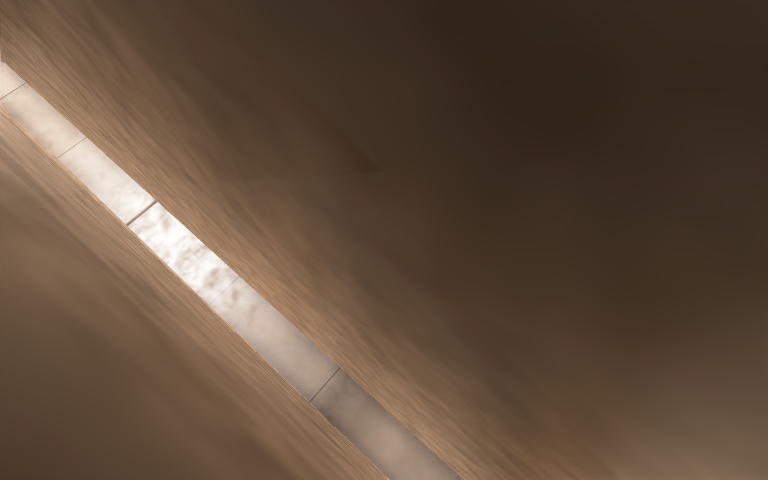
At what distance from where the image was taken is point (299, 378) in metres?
1.29

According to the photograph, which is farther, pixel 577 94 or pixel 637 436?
pixel 637 436

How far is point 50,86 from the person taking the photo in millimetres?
1187

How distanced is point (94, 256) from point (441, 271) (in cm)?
18.2

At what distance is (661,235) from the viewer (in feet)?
0.43

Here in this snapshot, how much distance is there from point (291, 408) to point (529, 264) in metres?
0.35

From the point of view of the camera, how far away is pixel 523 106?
13.3 centimetres

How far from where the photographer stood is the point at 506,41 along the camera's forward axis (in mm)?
121

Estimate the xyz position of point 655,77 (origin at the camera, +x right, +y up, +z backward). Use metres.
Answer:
(0.058, 0.035, -0.101)

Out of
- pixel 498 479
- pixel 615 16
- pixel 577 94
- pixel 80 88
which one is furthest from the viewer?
pixel 80 88

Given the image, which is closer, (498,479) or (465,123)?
(465,123)

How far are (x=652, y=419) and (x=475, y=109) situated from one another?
6.80 inches

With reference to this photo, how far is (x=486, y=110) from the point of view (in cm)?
14.5

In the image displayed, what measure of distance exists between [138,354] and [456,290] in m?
0.18

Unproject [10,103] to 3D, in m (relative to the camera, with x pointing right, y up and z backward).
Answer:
(-1.415, 0.517, -1.781)

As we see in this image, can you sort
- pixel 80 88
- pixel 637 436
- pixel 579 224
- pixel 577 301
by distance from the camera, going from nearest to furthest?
pixel 579 224 < pixel 577 301 < pixel 637 436 < pixel 80 88

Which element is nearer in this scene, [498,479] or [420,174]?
[420,174]

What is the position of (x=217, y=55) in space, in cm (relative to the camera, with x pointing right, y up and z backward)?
(-9.4, 10.4, -26.5)

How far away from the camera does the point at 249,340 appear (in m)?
1.34

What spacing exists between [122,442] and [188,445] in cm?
2.9

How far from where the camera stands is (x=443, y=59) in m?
0.14

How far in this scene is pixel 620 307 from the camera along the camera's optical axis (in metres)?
0.17
